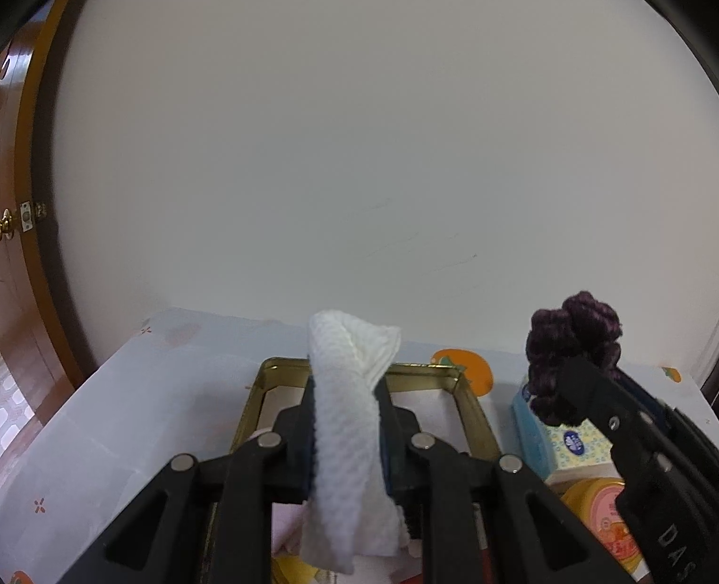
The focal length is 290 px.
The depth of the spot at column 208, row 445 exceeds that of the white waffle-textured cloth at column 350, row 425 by 126mm.
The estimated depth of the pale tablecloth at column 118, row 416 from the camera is 206mm.
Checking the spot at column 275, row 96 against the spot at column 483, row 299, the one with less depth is the spot at column 275, row 96.
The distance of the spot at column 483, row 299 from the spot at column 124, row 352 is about 505mm.
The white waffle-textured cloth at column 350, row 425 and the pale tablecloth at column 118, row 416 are 294mm apart.
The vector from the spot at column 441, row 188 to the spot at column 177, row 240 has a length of 379mm.
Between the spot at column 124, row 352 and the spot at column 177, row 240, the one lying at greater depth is the spot at column 177, row 240.
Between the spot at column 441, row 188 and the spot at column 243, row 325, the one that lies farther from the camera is the spot at column 243, row 325.
